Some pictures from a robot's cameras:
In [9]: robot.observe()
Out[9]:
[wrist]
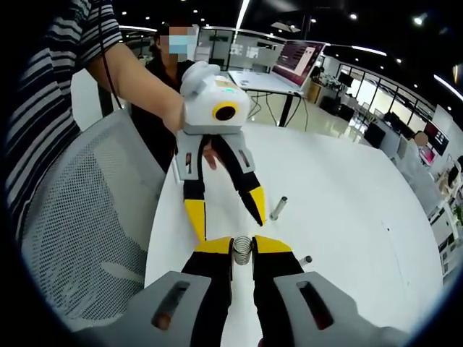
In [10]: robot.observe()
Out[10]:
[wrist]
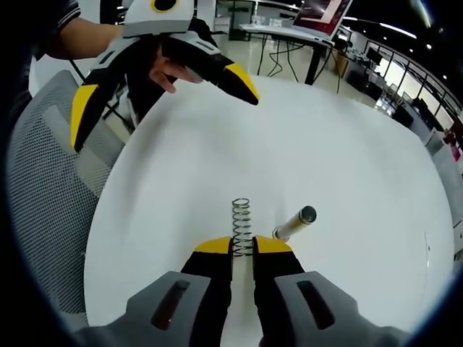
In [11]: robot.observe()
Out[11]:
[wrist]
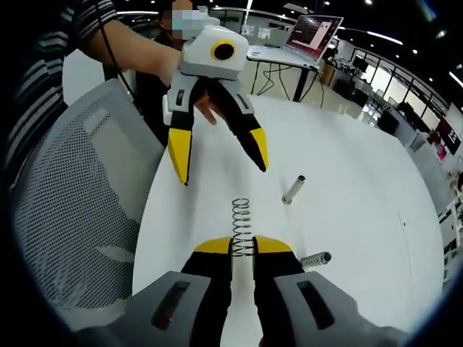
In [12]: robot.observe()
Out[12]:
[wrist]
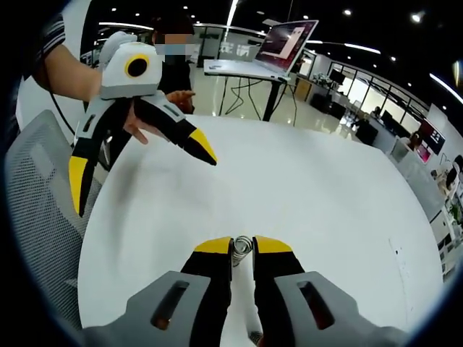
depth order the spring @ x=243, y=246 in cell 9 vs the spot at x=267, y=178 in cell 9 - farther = spot at x=267, y=178 in cell 9
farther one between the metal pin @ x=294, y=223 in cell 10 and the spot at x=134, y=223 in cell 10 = spot at x=134, y=223 in cell 10
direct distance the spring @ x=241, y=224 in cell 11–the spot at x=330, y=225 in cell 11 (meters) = 0.146
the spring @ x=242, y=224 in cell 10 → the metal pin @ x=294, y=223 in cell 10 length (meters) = 0.055
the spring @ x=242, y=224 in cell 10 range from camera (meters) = 0.133
